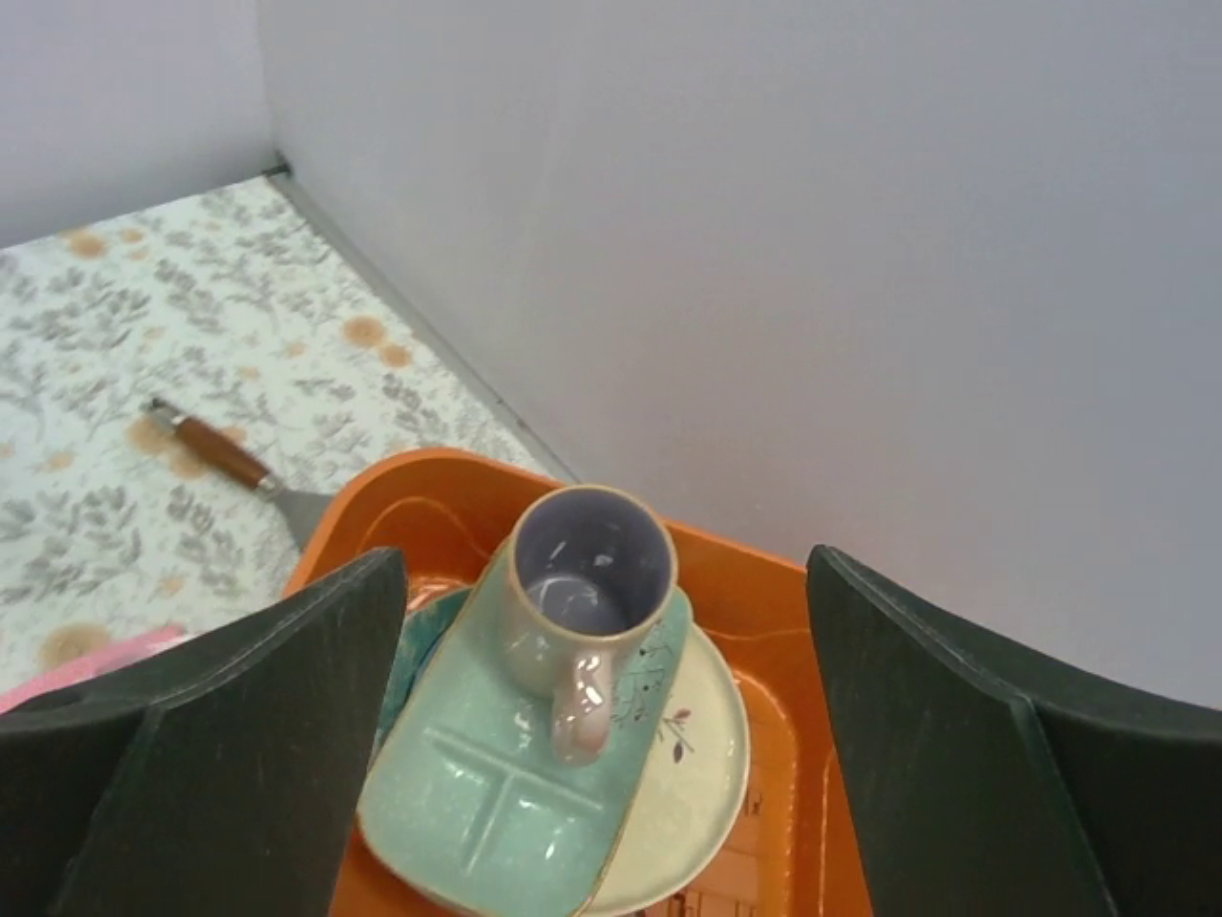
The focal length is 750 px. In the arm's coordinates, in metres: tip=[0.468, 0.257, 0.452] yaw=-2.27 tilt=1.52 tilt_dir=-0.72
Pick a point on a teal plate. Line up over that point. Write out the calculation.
Teal plate: pixel (472, 812)
Where the gripper would land: (442, 846)
Gap right in the image ≈ 0.014 m
Gap up in the image ≈ 0.018 m
Image right, in the arm's axes = (cos(yaw), sin(yaw)) = (cos(-2.27), sin(-2.27)) = (-0.644, -0.765)
Image up, in the arm's axes = (-sin(yaw), cos(yaw)) = (0.765, -0.644)
Move = gap right * image right + gap up * image up = 0.014 * (-0.644, -0.765) + 0.018 * (0.765, -0.644) = (0.005, -0.022) m
Target = tip + move = (0.468, 0.257) + (0.005, -0.022) = (0.473, 0.235) m
Length of the move = sqrt(0.005^2 + (-0.022)^2) = 0.023 m
Lined up already (within 0.02 m)? 0.023 >= 0.02, so no
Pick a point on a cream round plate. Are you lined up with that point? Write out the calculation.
Cream round plate: pixel (694, 782)
Where the gripper would land: (442, 846)
Gap right in the image ≈ 0.148 m
Gap up in the image ≈ 0.046 m
Image right, in the arm's axes = (cos(yaw), sin(yaw)) = (cos(-2.27), sin(-2.27)) = (-0.644, -0.765)
Image up, in the arm's axes = (-sin(yaw), cos(yaw)) = (0.765, -0.644)
Move = gap right * image right + gap up * image up = 0.148 * (-0.644, -0.765) + 0.046 * (0.765, -0.644) = (-0.060, -0.143) m
Target = tip + move = (0.468, 0.257) + (-0.060, -0.143) = (0.408, 0.114) m
Length of the move = sqrt((-0.060)^2 + (-0.143)^2) = 0.155 m
Lined up (within 0.02 m)? 0.155 >= 0.02, so no
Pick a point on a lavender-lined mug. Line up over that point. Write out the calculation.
Lavender-lined mug: pixel (592, 572)
Where the gripper would land: (442, 846)
Gap right in the image ≈ 0.055 m
Gap up in the image ≈ 0.123 m
Image right, in the arm's axes = (cos(yaw), sin(yaw)) = (cos(-2.27), sin(-2.27)) = (-0.644, -0.765)
Image up, in the arm's axes = (-sin(yaw), cos(yaw)) = (0.765, -0.644)
Move = gap right * image right + gap up * image up = 0.055 * (-0.644, -0.765) + 0.123 * (0.765, -0.644) = (0.059, -0.121) m
Target = tip + move = (0.468, 0.257) + (0.059, -0.121) = (0.527, 0.136) m
Length of the move = sqrt(0.059^2 + (-0.121)^2) = 0.135 m
Lined up already (within 0.02 m)? 0.135 >= 0.02, so no
